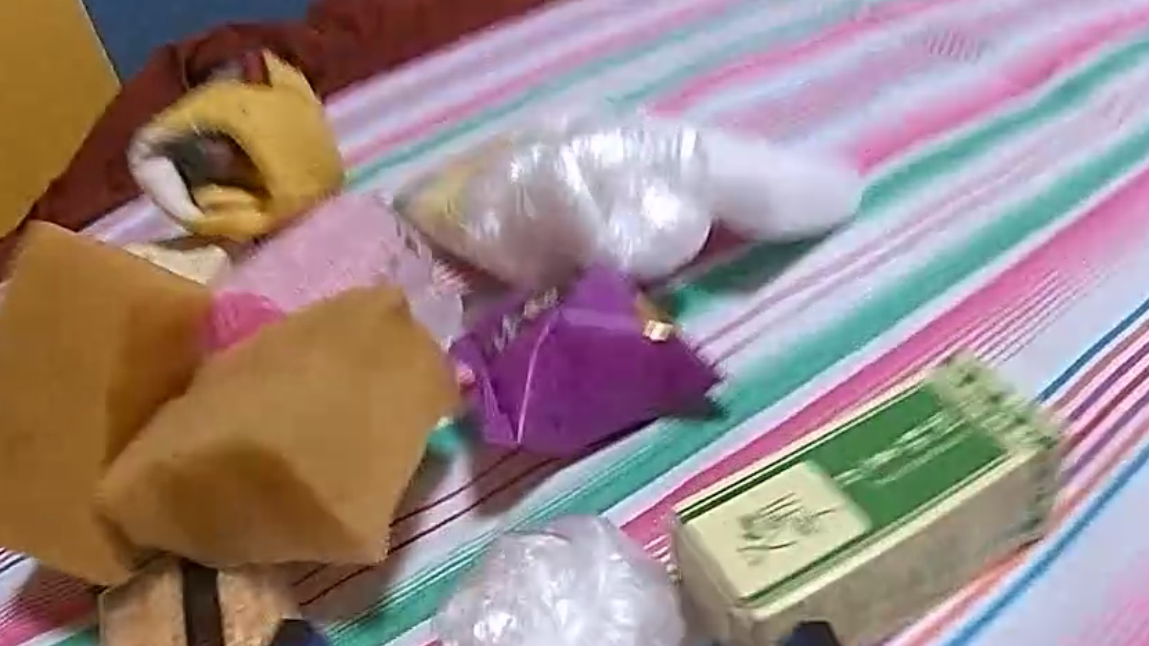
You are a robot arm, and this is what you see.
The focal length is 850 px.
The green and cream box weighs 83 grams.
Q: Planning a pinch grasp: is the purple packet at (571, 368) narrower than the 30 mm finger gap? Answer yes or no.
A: No
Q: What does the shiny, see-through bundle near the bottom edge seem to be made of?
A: It seems to be made of clear, crinkled plastic.
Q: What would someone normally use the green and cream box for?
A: A box like that is normally used to hold and protect a product.
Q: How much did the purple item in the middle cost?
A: I can't tell what the purple item cost from a photo.
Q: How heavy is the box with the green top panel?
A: It weighs 83 grams.
